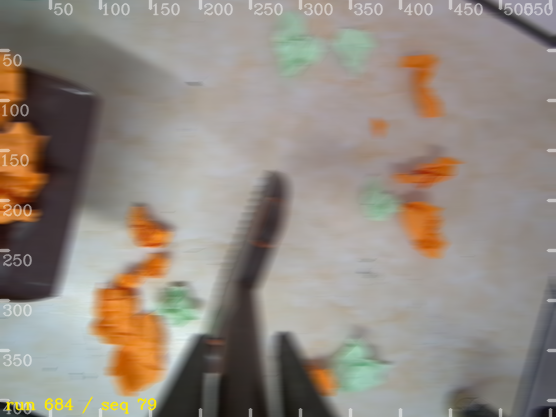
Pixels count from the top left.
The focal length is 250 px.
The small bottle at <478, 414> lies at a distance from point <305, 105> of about 16.1 inches.
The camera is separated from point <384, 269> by 14.4 inches.
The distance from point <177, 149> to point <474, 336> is 18.1 inches.
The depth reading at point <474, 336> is 15.4 inches.
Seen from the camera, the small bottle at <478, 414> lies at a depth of 13.7 inches.
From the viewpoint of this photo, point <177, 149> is 12.0 inches away.
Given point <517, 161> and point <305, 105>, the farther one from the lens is point <517, 161>.
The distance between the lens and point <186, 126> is 12.1 inches.
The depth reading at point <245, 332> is 3.7 inches.
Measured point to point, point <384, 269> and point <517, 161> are 9.9 inches apart.
